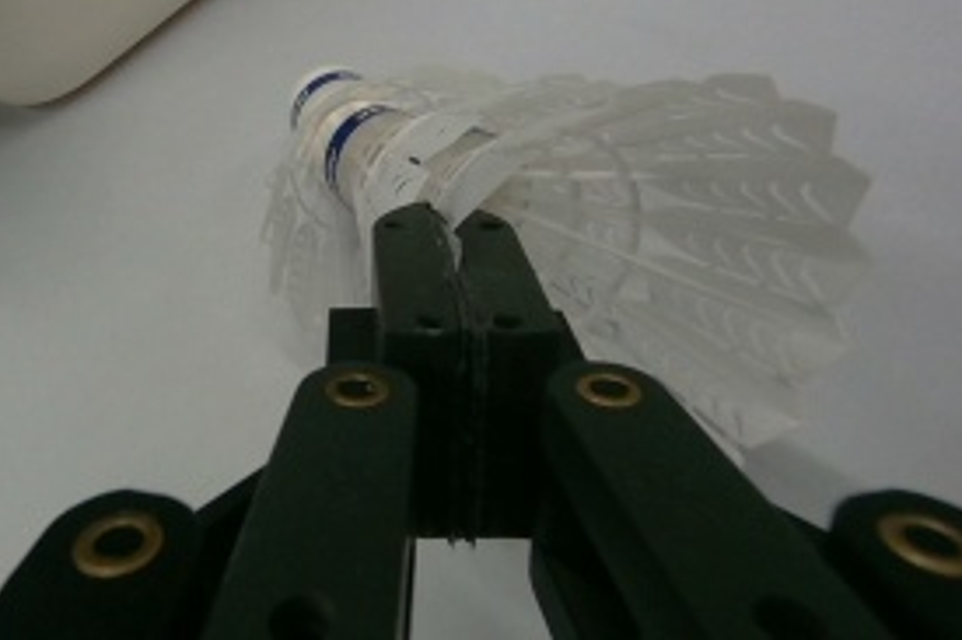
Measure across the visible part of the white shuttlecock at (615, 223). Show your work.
Real span ~ 11.7 cm
Opposite edges: (295, 137), (849, 287)
Apparent span = sqrt((849 - 295)**2 + (287 - 137)**2) = 574 px
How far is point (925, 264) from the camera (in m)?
0.144
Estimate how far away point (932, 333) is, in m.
0.136
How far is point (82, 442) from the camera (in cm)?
17.9
